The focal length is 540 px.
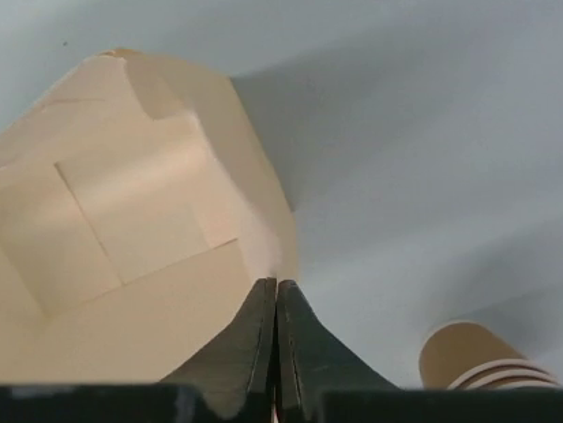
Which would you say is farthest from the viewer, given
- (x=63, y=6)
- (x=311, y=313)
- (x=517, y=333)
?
(x=517, y=333)

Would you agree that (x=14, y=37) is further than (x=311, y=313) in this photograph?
Yes

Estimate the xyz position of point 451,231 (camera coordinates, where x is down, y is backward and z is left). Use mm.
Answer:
(15, -398, -127)

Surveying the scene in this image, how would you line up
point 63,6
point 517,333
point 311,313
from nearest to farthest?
point 311,313 < point 63,6 < point 517,333

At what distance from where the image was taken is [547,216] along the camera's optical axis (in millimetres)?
396

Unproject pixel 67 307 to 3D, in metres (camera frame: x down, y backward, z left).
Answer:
(0.070, -0.384, 0.155)

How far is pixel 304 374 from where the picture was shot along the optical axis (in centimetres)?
8.1

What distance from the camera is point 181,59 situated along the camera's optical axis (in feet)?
1.217

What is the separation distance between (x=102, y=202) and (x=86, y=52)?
10.5 cm

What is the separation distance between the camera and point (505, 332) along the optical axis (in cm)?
41.5

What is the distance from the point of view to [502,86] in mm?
377

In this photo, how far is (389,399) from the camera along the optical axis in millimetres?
33

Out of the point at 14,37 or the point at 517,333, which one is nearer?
the point at 14,37

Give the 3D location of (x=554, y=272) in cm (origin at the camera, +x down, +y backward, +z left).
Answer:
(4.7, -40.6, -20.9)

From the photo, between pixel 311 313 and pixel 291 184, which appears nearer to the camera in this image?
pixel 311 313

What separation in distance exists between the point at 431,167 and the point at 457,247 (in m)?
0.065

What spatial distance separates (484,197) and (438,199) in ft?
0.113

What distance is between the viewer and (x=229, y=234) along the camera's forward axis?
387 millimetres

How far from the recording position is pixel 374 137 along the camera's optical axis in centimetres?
38.4

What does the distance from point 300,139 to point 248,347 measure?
0.301 meters

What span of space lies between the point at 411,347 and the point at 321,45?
0.782 ft

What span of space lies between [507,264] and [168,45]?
29.6cm

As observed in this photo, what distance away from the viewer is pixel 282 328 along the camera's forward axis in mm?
105
